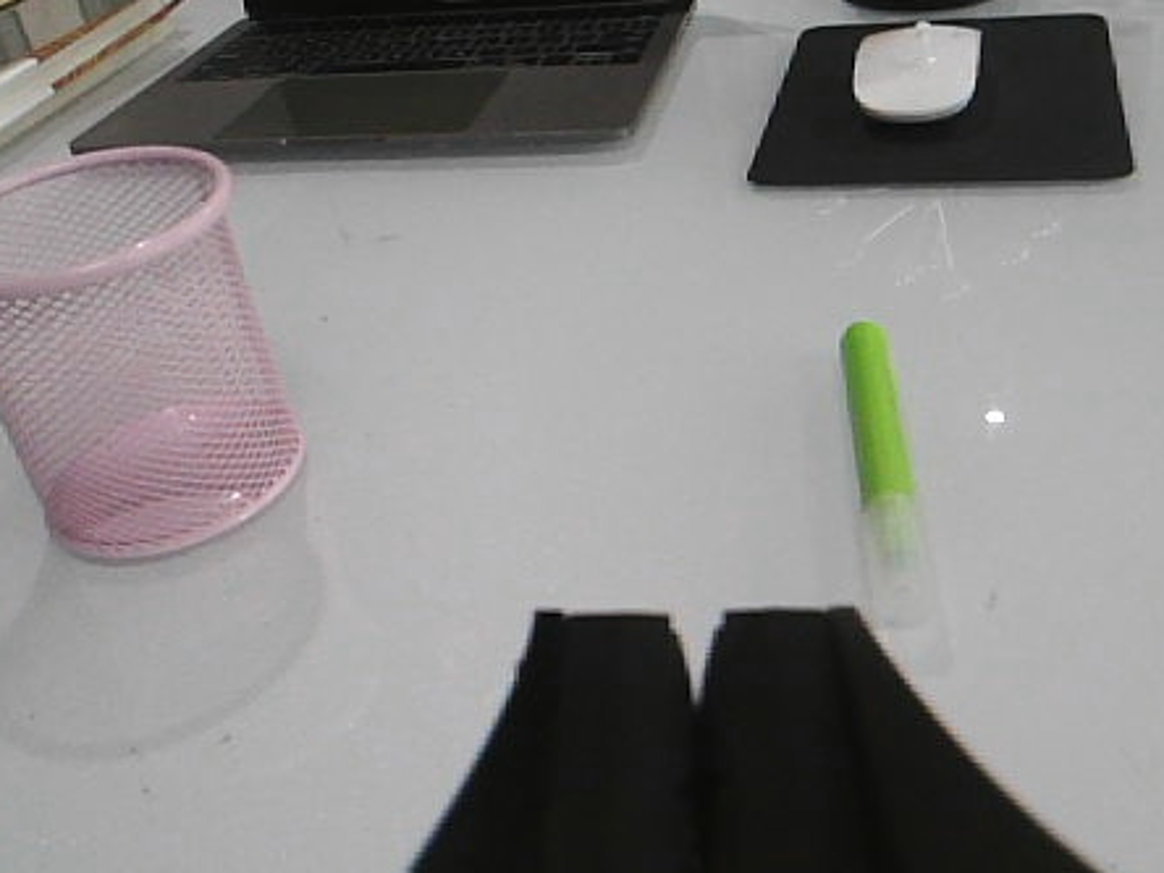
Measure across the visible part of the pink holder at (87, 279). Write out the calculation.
Physical span ~ 12.8 cm
Edges: (52, 167), (168, 551)
Span in pixels = sqrt((168 - 52)**2 + (551 - 167)**2) = 401 px
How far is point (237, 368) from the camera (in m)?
0.393
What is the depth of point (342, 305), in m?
0.522
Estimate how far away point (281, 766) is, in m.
0.322
